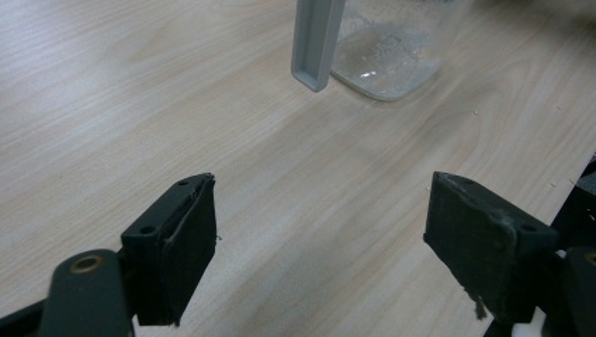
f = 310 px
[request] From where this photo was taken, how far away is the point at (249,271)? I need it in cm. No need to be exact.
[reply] Around 13 centimeters.
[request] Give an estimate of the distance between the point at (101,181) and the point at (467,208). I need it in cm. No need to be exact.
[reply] Around 16 centimeters.
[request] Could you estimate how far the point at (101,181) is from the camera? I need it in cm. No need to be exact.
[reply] Around 15 centimeters.
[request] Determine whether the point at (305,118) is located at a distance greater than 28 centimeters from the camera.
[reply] No.
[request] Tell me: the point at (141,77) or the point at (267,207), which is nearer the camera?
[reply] The point at (267,207).
